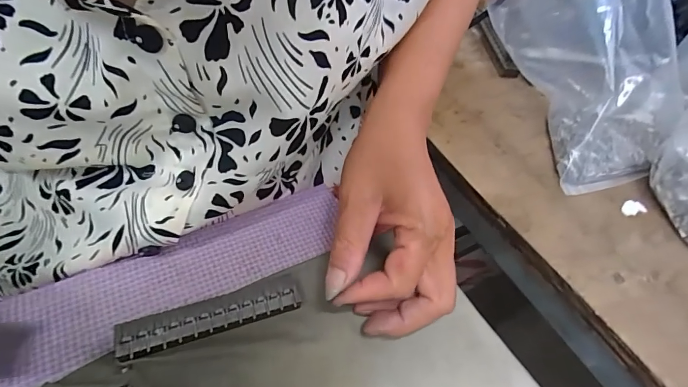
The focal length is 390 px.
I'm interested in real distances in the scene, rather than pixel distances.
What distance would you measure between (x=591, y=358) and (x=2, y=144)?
1.257ft

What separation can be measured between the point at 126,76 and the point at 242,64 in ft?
0.18

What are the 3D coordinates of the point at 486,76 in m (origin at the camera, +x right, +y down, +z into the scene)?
(0.139, -0.114, 0.385)

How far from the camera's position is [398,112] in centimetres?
23.8

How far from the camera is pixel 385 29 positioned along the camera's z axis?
0.806 ft

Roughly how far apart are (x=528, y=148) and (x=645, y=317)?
14.5cm

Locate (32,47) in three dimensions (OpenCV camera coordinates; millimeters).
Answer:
(-141, -66, 175)

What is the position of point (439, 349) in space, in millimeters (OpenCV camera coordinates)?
(57, 93, 234)

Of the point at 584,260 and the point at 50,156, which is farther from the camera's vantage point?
the point at 584,260

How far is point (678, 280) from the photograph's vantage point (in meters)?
0.26

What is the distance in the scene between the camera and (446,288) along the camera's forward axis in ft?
0.71

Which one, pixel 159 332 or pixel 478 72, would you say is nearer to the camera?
pixel 159 332

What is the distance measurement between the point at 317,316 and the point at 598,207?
218mm

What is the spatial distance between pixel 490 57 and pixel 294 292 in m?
0.31

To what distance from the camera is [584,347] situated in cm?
27.7

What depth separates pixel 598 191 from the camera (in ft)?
0.99

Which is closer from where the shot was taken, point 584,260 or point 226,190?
point 226,190

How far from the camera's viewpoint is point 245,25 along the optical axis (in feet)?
0.59

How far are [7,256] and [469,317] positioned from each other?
307mm

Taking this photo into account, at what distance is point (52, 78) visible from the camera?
0.594 ft

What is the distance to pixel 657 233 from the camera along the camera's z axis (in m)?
0.28

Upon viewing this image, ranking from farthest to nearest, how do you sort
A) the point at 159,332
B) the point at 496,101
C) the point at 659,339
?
the point at 496,101, the point at 659,339, the point at 159,332

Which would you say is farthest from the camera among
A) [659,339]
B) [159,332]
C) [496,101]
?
[496,101]
